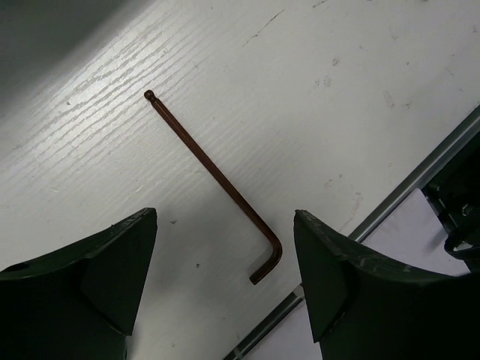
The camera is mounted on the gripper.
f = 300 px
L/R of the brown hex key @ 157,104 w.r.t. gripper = left
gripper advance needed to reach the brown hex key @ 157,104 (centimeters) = 6.9
